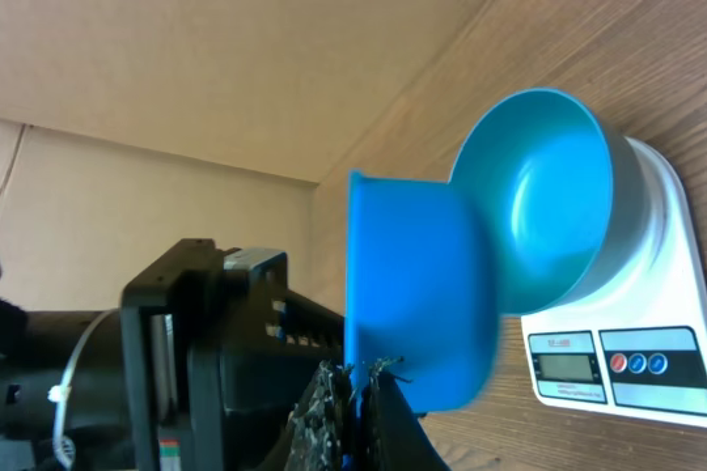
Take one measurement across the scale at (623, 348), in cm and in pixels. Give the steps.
Physical size ~ 15.0 cm
Edges: (522, 320), (704, 276)
Apparent size = sqrt((704 - 522)**2 + (320 - 276)**2) = 187 px
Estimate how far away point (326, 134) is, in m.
0.83
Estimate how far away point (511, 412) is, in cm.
42.5
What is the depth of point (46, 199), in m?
0.79
